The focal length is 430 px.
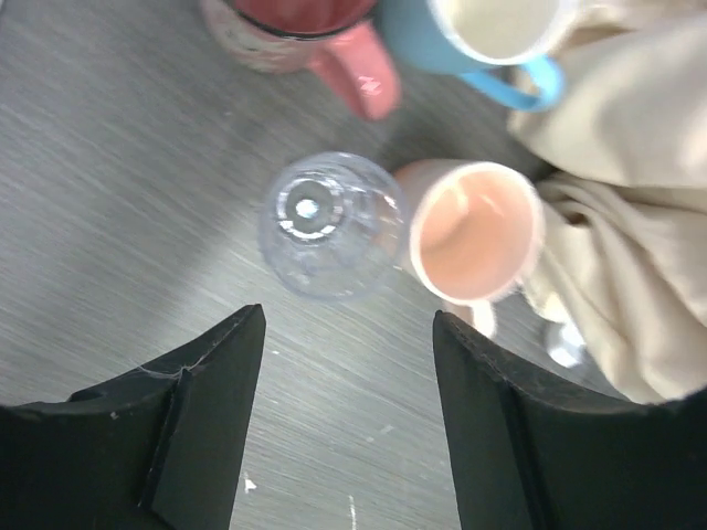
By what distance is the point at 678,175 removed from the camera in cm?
25.4

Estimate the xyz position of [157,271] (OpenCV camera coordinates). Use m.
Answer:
(-0.138, 0.003, 0.303)

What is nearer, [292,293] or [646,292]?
[646,292]

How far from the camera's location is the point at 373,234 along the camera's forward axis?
1.094 ft

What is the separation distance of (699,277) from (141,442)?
0.969 feet

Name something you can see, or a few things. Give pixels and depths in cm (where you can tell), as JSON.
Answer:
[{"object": "salmon pink cup", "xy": [475, 232], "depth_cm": 32.6}, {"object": "light blue cup", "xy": [487, 33], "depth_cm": 25.1}, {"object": "clear glass", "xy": [329, 223]}]

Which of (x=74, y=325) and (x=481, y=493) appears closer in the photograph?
(x=481, y=493)

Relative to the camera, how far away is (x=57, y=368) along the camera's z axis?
11.96 inches

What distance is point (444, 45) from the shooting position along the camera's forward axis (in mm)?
224

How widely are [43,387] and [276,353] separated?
0.166 m

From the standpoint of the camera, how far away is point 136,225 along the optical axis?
0.955 ft

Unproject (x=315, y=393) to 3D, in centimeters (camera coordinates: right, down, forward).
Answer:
(-3.2, 10.7, 36.3)

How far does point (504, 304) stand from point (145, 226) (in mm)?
299

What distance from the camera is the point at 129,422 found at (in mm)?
60

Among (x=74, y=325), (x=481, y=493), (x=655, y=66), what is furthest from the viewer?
(x=74, y=325)

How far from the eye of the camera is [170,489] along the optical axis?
0.075 metres

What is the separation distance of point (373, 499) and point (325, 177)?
0.308 metres

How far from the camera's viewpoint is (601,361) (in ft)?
0.962
